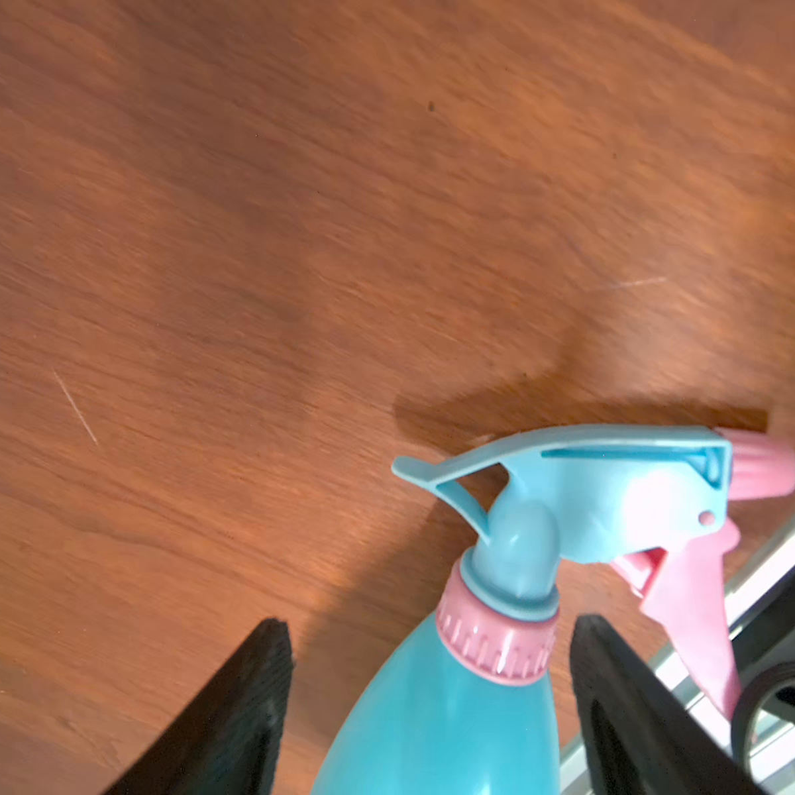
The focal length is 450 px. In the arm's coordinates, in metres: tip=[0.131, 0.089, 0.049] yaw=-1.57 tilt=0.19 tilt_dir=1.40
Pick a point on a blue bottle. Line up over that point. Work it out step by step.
Blue bottle: pixel (450, 727)
Where the gripper would land: (454, 561)
Gap right in the picture ≈ 0.003 m
Gap up in the picture ≈ -0.028 m
Picture right, in the arm's axes = (cos(yaw), sin(yaw)) = (cos(-1.57), sin(-1.57)) = (0.001, -1.000)
Picture up, in the arm's axes = (-sin(yaw), cos(yaw)) = (1.000, 0.001)
Move = gap right · picture right + gap up · picture up = 0.003 · (0.001, -1.000) + (-0.028) · (1.000, 0.001) = (-0.028, -0.003) m
Target = tip + move = (0.131, 0.089) + (-0.028, -0.003) = (0.103, 0.086) m
Length of the move = √((-0.028)² + (-0.003)²) = 0.028 m
Lined up already (within 0.02 m)? 0.028 ≥ 0.02, so no
